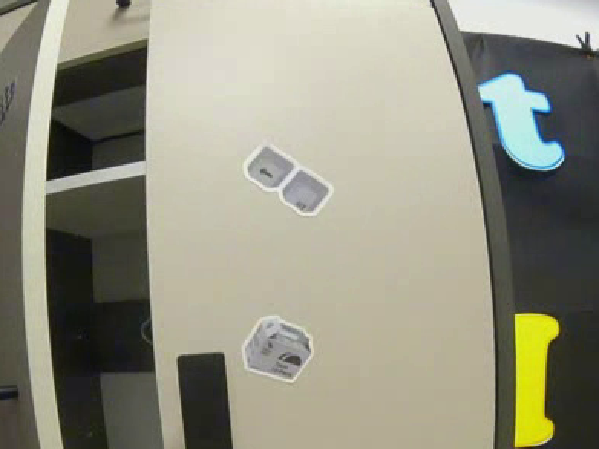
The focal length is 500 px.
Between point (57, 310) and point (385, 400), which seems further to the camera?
point (57, 310)

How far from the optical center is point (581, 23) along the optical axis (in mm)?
1227

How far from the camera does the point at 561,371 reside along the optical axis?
36.75 inches

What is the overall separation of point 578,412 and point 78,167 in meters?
1.137

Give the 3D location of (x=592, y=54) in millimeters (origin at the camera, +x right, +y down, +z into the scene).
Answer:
(847, -619, 1188)

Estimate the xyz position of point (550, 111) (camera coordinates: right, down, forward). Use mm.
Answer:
(629, -357, 1110)

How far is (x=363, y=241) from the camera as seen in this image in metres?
0.364

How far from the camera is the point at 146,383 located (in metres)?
0.678

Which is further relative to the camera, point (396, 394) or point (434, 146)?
point (434, 146)

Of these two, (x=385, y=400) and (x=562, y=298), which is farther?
(x=562, y=298)

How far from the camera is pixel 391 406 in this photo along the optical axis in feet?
1.103

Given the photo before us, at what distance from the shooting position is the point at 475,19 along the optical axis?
4.053 ft

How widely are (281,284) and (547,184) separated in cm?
93.6

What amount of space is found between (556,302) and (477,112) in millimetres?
760

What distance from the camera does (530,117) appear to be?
109.2cm

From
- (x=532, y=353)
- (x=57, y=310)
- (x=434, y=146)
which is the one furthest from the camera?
(x=532, y=353)

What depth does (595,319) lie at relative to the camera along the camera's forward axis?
96.1 cm

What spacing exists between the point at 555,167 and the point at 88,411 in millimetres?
1121

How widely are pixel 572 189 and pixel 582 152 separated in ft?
0.420

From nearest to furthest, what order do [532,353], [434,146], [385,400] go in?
[385,400], [434,146], [532,353]

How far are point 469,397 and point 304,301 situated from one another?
0.158 metres

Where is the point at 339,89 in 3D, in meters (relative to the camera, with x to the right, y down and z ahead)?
(0.034, -0.128, 0.394)

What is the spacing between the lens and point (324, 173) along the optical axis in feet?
1.223
